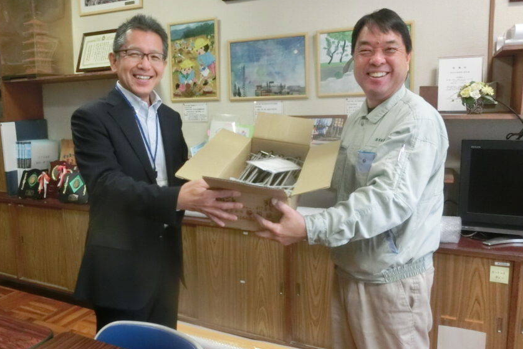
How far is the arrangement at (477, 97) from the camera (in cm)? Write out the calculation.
Edge pixels: (457, 96), (495, 97)
Real size ≈ 17.9 cm
Size in the image = √((495 − 457)² + (97 − 96)²) = 38 px
Focal length ≈ 440 px
Depth = focal length × real size / size in the image = 440 × 17.9 / 38 = 207.3 cm
